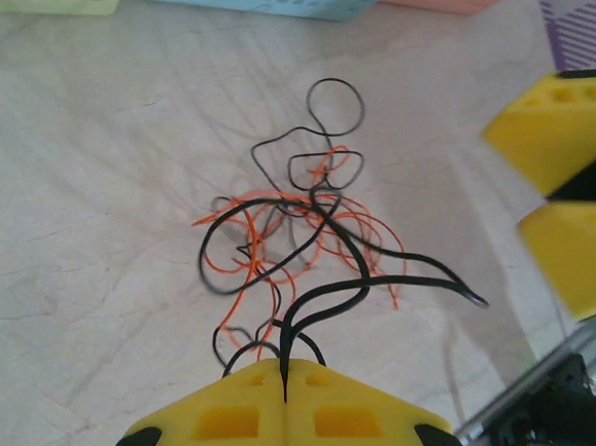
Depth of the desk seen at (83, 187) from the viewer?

It's roughly 23.3 cm from the lens.

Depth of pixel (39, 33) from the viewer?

It's roughly 23.1 cm from the lens.

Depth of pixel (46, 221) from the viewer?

It's roughly 22.0 cm from the lens.

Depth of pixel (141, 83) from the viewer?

It's roughly 26.0 cm from the lens.

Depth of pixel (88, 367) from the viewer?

It's roughly 22.2 cm from the lens.

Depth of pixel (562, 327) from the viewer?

It's roughly 51.3 cm from the lens.

